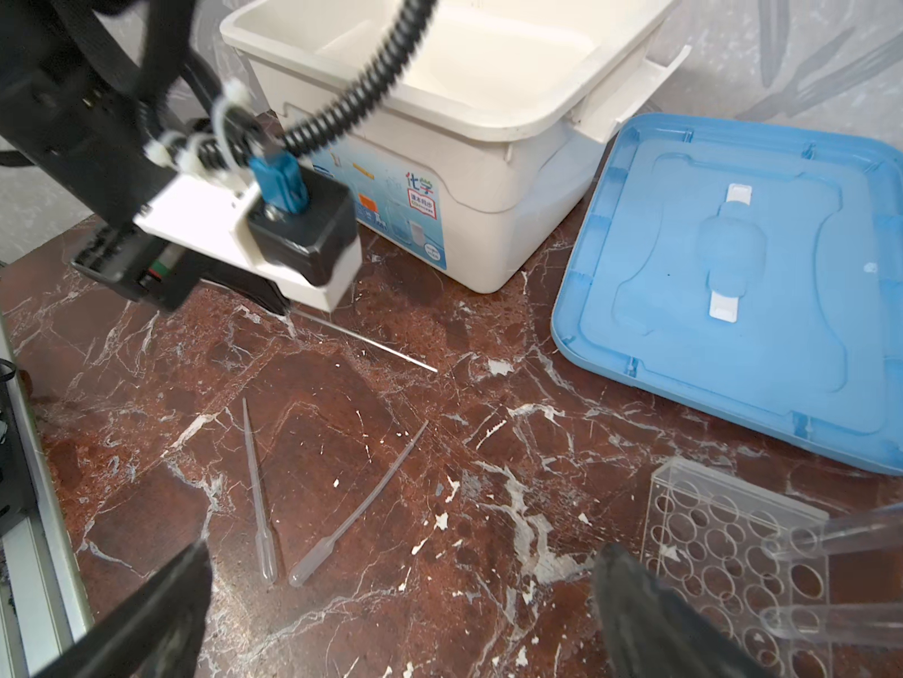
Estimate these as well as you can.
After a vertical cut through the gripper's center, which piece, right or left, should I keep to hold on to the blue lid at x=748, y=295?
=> right
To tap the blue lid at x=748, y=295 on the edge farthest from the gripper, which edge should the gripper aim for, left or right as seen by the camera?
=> right
